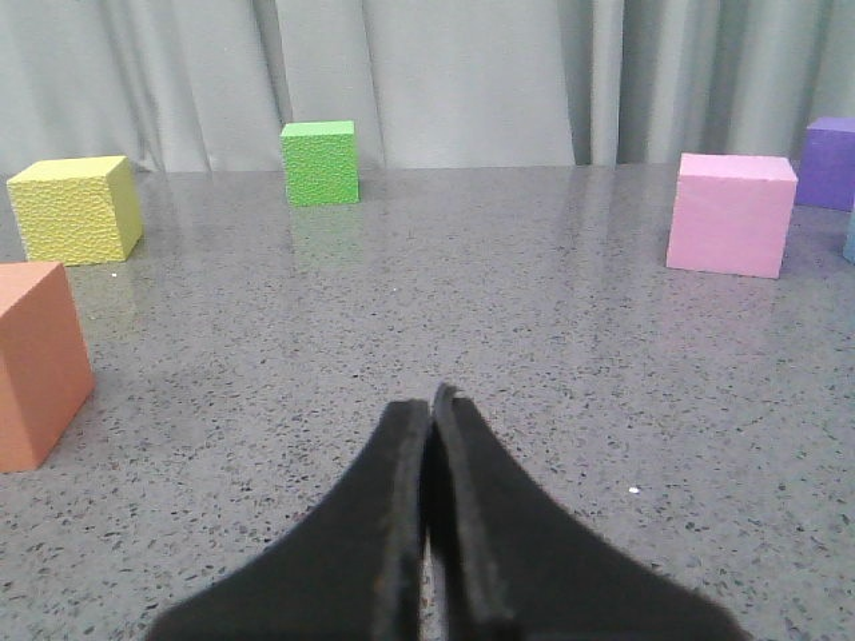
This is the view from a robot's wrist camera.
Let's figure out how wide the green textured cube near (318, 150) is. I need it in mm. Roughly is fine. Reply in plain English. Answer: The green textured cube near (318, 150) is roughly 60 mm across.
Measure how far the purple textured cube near (826, 170) and the green textured cube near (318, 150) are from each other. I need it in mm. Roughly is fine. Reply in plain English. Answer: The purple textured cube near (826, 170) and the green textured cube near (318, 150) sit about 400 mm from each other.
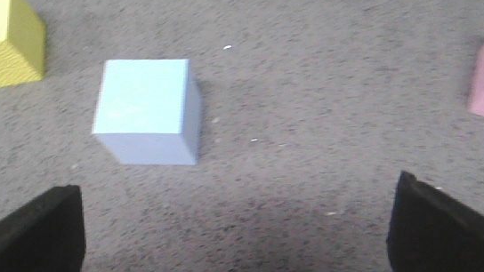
Let's figure out how wide the blue block is. I need it in mm. Roughly is fine. Reply in plain English. Answer: The blue block is roughly 82 mm across.
